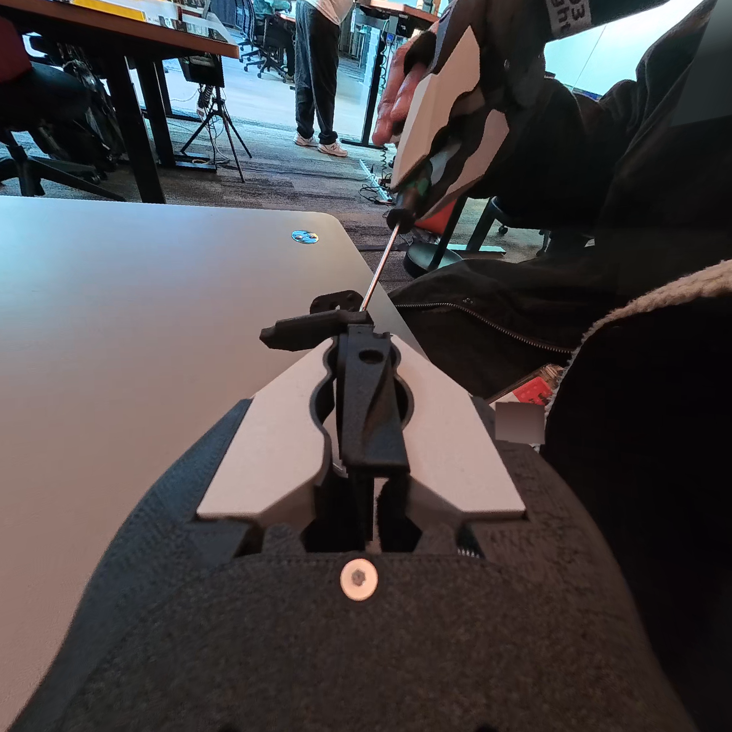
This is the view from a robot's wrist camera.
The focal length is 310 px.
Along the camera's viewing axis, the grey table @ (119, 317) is 10.0 inches out.
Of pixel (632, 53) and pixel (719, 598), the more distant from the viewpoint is pixel (632, 53).
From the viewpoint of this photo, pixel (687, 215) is 9.4 inches away.
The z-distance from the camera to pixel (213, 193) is 75.5 inches.
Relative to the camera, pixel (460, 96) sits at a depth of 7.6 inches.
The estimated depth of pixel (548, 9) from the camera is 8.0 inches.
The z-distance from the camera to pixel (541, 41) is 8.4 inches.
